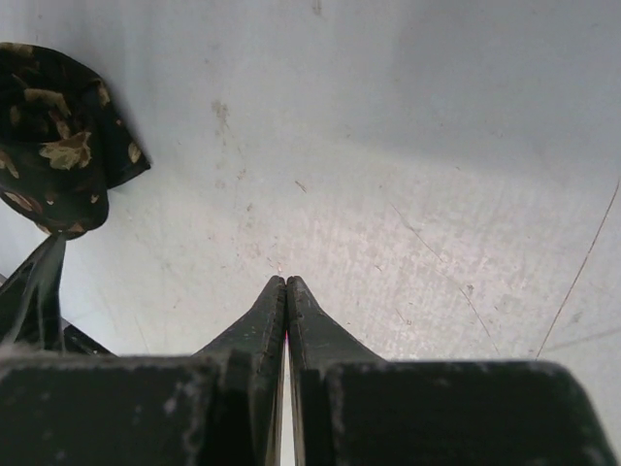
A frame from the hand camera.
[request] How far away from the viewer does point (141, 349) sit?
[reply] About 35.9cm.
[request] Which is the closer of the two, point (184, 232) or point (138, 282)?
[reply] Point (184, 232).
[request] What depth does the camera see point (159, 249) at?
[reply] About 28.4cm.
